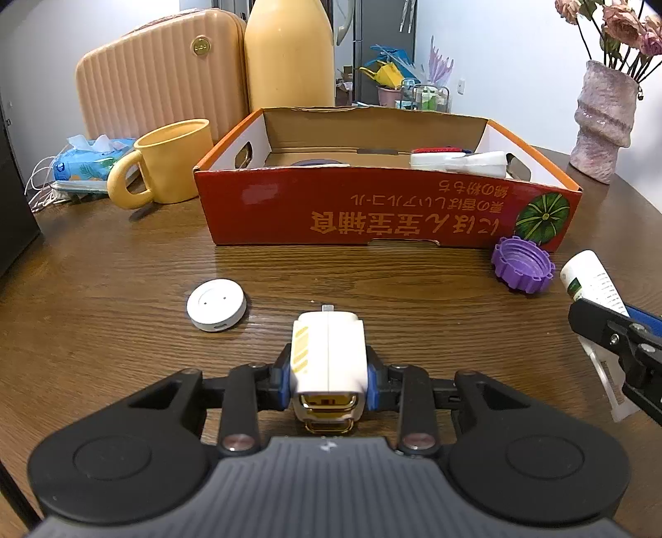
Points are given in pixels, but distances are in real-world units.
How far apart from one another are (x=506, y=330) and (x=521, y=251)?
0.248ft

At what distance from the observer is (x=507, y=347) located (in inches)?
6.82

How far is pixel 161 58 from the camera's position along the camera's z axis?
32.3 cm

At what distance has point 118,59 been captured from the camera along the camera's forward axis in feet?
1.00

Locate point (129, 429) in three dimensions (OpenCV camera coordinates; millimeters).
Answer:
(-47, 36, 55)

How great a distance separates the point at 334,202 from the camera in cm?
22.0

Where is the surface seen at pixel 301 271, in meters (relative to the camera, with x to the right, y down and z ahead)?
(-0.021, -0.004, 0.229)

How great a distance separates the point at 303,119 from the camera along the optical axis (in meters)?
0.38

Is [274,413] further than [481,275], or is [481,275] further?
[481,275]

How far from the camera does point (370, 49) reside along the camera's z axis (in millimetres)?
2242

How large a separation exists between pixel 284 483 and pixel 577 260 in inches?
7.08

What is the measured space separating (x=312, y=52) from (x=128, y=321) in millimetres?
411

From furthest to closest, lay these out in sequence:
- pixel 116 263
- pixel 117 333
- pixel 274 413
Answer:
pixel 116 263
pixel 117 333
pixel 274 413

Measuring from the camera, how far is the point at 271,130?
1.285 feet

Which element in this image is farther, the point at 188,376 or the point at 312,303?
the point at 312,303

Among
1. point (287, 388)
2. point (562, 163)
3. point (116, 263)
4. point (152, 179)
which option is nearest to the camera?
point (287, 388)

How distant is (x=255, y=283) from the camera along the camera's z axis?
220 millimetres

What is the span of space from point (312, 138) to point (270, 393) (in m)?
0.38

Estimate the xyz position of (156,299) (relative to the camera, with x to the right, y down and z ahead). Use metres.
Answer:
(-0.132, 0.017, 0.209)

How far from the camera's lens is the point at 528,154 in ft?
0.90

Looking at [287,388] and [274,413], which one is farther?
[274,413]

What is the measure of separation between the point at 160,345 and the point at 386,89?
268.9 cm

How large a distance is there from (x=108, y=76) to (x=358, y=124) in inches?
16.41
